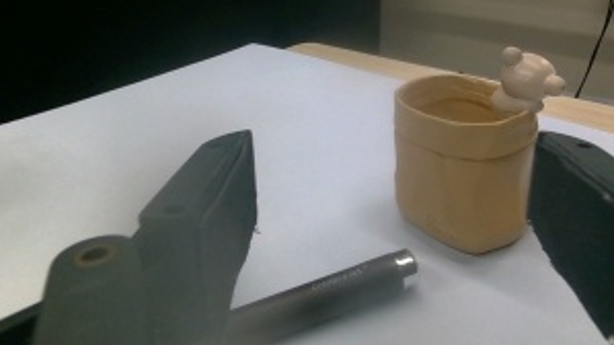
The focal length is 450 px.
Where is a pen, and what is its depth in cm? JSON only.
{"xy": [335, 294], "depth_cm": 20.7}
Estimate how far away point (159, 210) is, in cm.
7.1
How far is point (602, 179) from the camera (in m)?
0.074
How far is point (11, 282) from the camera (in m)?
0.249
